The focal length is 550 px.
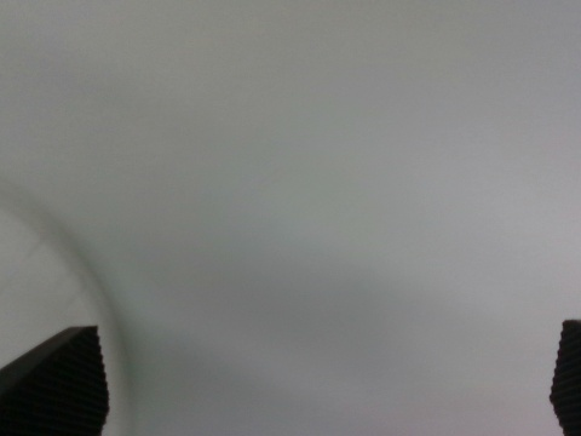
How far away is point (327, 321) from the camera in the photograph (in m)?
0.205

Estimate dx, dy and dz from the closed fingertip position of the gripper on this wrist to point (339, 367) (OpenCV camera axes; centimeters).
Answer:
(0.9, 2.4, 8.8)

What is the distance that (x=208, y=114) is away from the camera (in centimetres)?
20.1

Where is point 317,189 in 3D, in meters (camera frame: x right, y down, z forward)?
(0.010, -0.011, 0.203)

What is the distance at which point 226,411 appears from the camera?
207 millimetres

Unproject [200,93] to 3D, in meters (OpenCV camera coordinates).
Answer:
(-0.033, -0.045, 0.200)

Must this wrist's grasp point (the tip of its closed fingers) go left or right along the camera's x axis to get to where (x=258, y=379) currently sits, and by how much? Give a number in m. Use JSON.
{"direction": "left", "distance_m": 0.022}

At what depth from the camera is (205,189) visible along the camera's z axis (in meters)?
0.202

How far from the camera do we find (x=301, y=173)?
0.202 metres

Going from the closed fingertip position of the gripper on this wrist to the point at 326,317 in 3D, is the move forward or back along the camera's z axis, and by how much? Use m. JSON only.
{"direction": "forward", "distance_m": 0.087}

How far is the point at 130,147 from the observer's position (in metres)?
0.201

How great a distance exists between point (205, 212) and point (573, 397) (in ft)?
0.440

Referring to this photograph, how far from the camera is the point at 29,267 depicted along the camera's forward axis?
20.1 centimetres

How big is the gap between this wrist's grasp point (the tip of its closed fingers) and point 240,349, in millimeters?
93

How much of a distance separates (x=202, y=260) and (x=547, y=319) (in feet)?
0.434

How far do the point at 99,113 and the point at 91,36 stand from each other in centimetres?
2.7

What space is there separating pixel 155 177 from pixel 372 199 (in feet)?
0.263

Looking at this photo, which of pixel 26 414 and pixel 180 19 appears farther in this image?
pixel 180 19

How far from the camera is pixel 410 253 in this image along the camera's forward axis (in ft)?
0.673

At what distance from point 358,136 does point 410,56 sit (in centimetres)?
3.4

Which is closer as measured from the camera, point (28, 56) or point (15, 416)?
point (15, 416)

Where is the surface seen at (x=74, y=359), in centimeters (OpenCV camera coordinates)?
(-4.2, 2.7, 10.7)

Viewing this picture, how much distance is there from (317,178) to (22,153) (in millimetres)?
108

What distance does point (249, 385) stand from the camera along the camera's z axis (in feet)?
0.677
